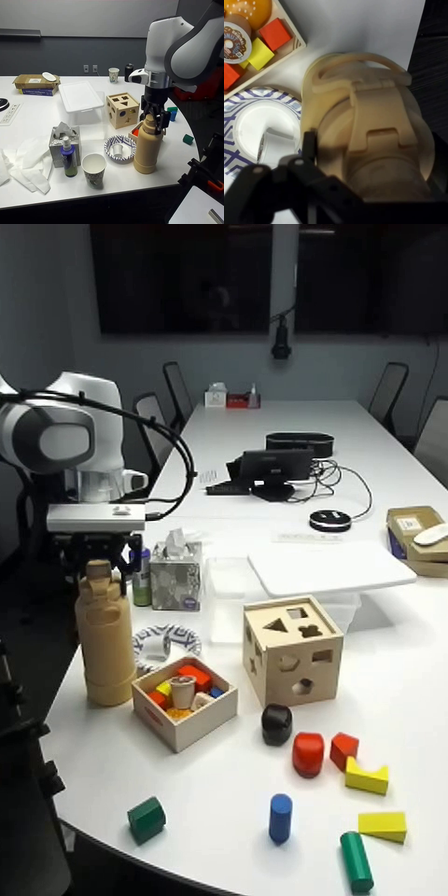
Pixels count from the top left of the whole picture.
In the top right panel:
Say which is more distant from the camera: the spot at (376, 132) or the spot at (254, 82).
The spot at (254, 82).
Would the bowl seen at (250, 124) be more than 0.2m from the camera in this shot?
Yep.
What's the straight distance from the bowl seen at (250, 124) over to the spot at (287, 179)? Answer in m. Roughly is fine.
0.28m.
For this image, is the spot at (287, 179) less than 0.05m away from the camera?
Nope.
